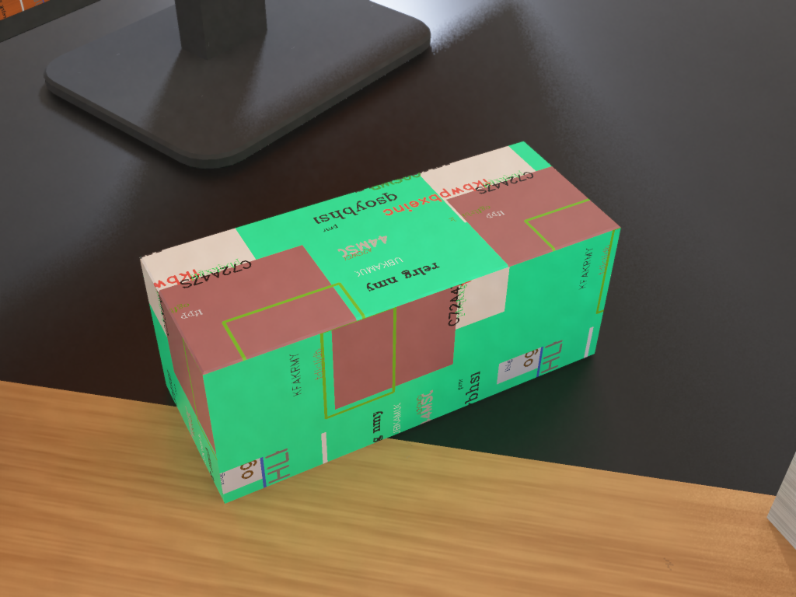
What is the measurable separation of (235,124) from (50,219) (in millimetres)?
122

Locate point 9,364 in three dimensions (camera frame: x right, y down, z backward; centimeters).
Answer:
(-17.8, 3.0, -45.3)

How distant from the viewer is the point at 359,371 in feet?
1.268

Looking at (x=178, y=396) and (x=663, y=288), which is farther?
(x=663, y=288)

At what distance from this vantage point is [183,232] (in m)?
0.526

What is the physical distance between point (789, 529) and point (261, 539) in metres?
0.205

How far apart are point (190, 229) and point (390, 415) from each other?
0.179 metres

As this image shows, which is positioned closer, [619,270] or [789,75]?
[619,270]

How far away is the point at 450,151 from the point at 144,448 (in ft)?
0.870

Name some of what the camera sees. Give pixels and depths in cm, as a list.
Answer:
- box [376, 312]: 37.1 cm

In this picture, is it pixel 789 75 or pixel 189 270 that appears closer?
pixel 189 270

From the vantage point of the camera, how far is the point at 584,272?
0.419 m

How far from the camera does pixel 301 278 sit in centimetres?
38.4

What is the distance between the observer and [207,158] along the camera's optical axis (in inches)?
22.17

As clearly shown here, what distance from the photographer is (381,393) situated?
40.2 centimetres

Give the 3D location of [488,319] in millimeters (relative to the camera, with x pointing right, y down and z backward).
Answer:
(37, 8, -406)

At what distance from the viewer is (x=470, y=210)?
418 mm

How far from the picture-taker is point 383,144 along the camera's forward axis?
23.29 inches
